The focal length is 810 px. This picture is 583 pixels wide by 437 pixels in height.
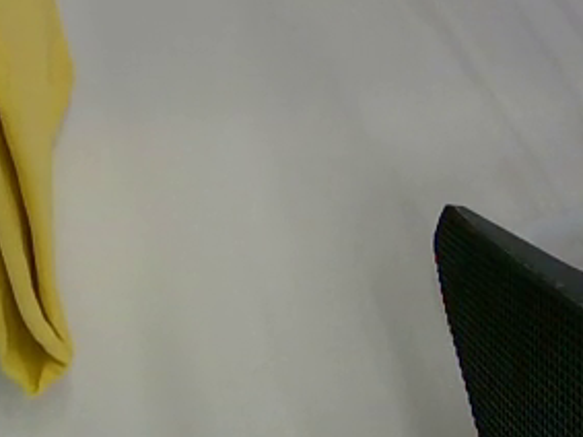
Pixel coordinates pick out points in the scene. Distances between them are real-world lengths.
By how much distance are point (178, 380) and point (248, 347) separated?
4.9cm

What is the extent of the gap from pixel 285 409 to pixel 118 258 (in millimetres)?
148

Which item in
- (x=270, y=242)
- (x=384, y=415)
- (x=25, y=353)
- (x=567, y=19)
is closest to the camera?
(x=25, y=353)

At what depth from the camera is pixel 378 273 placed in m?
0.561

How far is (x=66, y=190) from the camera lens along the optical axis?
0.568 m

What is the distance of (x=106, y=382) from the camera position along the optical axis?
0.488 meters

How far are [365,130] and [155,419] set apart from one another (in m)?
0.284

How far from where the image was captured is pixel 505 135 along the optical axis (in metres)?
0.659

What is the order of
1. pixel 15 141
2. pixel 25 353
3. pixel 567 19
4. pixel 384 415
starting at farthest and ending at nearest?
pixel 567 19 > pixel 384 415 > pixel 25 353 > pixel 15 141

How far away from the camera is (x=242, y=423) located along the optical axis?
484mm

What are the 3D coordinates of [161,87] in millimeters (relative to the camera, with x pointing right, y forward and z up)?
(-107, 642, 107)

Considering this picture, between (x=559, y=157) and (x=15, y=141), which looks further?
(x=559, y=157)

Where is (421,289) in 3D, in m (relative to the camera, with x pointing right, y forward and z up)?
(0.084, 0.558, -0.045)

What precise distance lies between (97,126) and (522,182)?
1.070 feet

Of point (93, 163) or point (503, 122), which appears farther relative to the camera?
point (503, 122)

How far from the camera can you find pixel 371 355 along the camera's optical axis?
0.524 meters

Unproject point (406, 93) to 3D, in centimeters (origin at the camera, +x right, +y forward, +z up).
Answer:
(9.3, 67.4, 10.5)

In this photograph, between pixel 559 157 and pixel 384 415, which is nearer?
pixel 384 415

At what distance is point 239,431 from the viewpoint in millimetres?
482

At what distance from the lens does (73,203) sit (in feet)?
1.846

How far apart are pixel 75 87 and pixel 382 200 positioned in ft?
0.846

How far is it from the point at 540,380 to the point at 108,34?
62.1 cm

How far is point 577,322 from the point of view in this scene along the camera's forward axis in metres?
0.098
